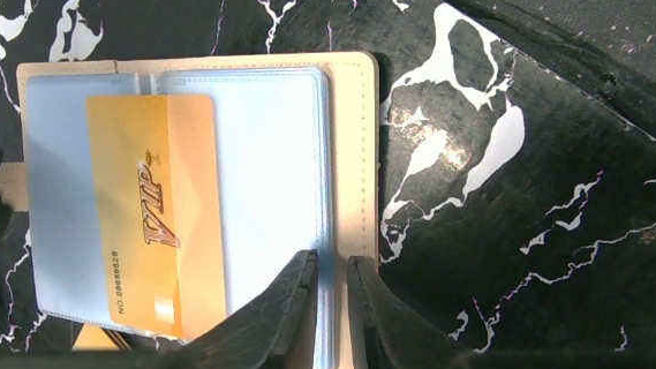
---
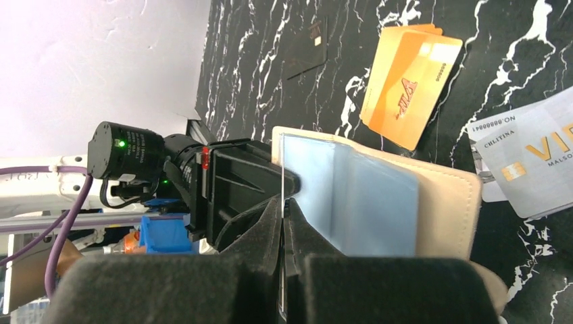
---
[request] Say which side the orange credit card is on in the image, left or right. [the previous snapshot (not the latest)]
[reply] left
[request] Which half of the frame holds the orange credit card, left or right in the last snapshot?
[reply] right
